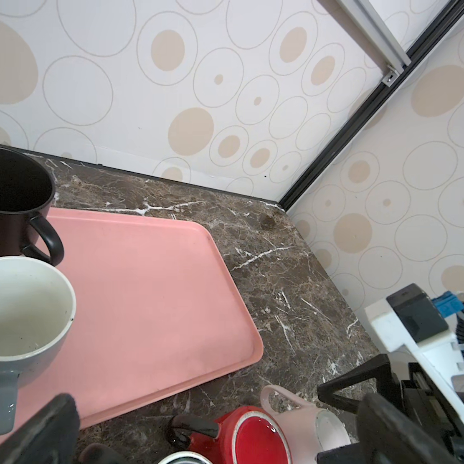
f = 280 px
Input: Holding the gripper still, which way must the handle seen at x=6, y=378 be shifted, left or right as the camera sees it, to end up at the gripper?
Output: Right.
Input: If a right-to-left scan line sweeps across the photo, does it pass the gripper before or after the gray mug?
Output: Before.
Input: If a marble started at the gray mug and rolled straight toward the left edge of the photo, would it cross the photo's centre line?
Output: No.
Input: Suppose the image is rotated 180 degrees. Which of the handle or the gray mug would end up nearer the top edge?
Output: The handle.
Input: To slide the handle to the nearest side edge of the photo, which way should it move, right or left?
Output: Left.
